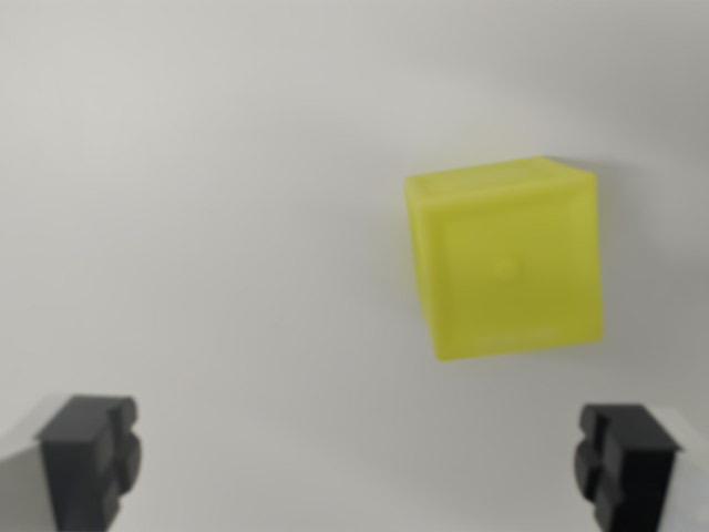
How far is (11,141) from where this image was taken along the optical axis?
21.9 centimetres

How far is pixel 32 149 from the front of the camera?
219 mm

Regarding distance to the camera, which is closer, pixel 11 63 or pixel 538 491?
pixel 11 63

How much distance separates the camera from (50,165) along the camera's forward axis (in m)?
0.221

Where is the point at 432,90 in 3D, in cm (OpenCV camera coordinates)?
(2.6, -6.7, 21.1)

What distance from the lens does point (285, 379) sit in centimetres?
24.5

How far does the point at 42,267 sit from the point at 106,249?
28 millimetres

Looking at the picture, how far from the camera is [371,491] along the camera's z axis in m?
0.259

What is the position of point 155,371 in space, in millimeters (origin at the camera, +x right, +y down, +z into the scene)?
(-90, 45, 244)

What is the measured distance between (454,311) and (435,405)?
8.0 centimetres

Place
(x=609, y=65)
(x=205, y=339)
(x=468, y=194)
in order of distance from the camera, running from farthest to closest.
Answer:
(x=205, y=339) > (x=609, y=65) > (x=468, y=194)

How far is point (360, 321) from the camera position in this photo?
23.7cm

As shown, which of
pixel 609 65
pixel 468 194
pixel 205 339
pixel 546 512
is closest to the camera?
pixel 468 194

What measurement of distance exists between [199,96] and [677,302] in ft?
0.683

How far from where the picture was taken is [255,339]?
9.43 inches

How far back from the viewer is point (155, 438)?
25.2 centimetres

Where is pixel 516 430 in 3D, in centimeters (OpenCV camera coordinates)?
(6.8, 7.3, 25.1)

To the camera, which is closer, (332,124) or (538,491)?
(332,124)

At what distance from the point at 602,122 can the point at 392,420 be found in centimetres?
15.0

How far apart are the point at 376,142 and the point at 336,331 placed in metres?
0.080

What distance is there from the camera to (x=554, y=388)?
0.804 feet

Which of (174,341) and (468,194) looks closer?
(468,194)
